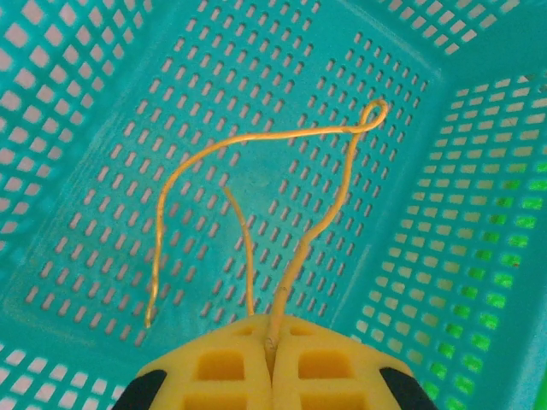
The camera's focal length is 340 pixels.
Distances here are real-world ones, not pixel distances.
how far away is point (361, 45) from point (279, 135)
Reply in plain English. Straight line: 9.1 cm.
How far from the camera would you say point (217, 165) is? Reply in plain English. About 20.7 cm.
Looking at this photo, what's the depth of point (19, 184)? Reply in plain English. Depth: 15.6 cm.
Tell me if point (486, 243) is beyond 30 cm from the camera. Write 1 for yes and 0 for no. 0
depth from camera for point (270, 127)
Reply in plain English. Point (270, 127) sits about 21.9 cm away.
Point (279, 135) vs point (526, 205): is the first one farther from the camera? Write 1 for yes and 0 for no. 1
